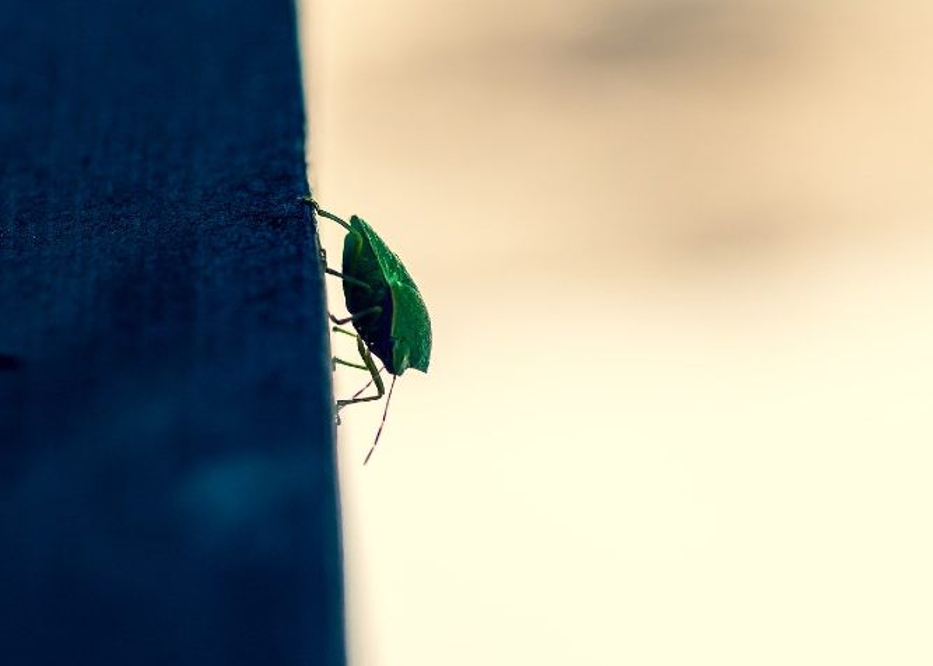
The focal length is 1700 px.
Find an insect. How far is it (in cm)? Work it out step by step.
Location: (378, 311)
Edge pixels: (355, 216), (378, 442)
Size in pixels = √((378 - 355)² + (442 - 216)²) = 227 px
Physical size ≈ 1.6 cm
Distance from the camera = focal length × physical size / size in pixels = 1700 × 1.6 / 227 = 12.0 cm
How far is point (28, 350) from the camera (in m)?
0.070
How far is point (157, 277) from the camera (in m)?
0.073
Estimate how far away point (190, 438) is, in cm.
6.7
